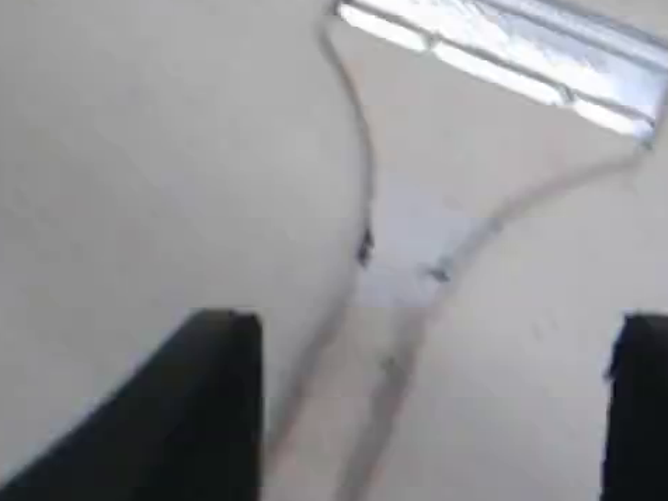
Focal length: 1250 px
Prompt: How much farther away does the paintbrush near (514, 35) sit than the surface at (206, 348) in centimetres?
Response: 23.3 cm

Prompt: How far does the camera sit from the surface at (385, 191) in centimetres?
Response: 34.1 cm

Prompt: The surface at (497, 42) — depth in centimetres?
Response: 34.0 cm

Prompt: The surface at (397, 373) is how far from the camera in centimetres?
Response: 33.8 cm

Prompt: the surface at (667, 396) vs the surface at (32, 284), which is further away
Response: The surface at (32, 284)

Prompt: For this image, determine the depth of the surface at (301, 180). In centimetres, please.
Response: 34.4 cm

